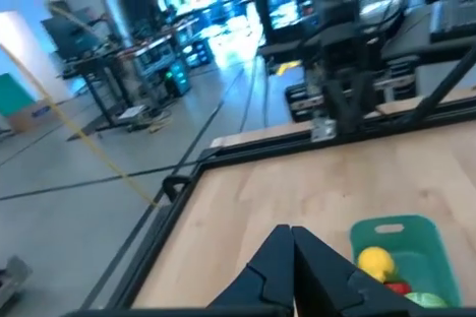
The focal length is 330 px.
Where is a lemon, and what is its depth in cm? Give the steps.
Pixel: (375, 260)
Opposite edges: (362, 252), (394, 273)
Span in the image = sqrt((394 - 362)^2 + (273 - 252)^2) = 38 px
Physical span ≈ 4.3 cm
Distance = focal length * physical span / span in the image = 330 * 4.3 / 38 = 37.3 cm
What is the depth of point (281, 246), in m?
0.089
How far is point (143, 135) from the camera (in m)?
3.693
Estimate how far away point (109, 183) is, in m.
2.900
